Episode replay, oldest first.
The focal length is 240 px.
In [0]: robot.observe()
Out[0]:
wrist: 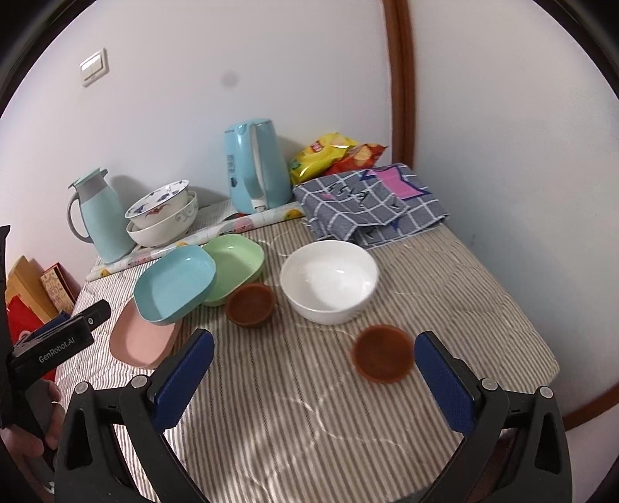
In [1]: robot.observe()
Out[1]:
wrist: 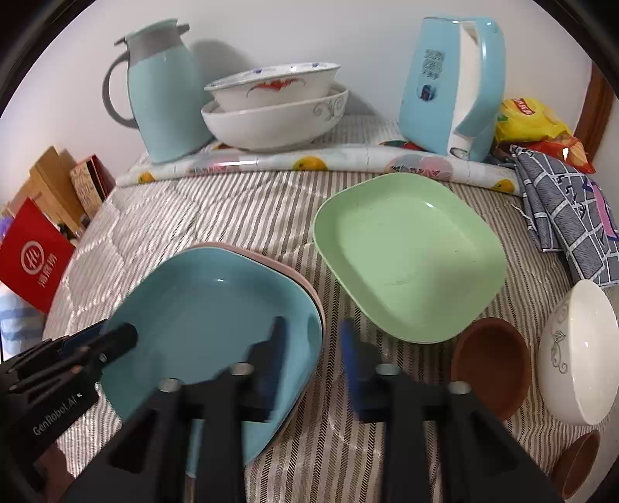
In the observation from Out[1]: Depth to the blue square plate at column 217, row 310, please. approx. 164 mm
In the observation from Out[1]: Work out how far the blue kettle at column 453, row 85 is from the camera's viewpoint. approx. 179 mm
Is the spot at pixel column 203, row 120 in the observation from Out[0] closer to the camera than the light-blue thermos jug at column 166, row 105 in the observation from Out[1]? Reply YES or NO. NO
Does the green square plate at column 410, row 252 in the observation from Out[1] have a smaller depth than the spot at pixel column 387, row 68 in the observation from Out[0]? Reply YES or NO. YES
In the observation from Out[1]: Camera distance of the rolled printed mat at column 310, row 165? approx. 245 mm
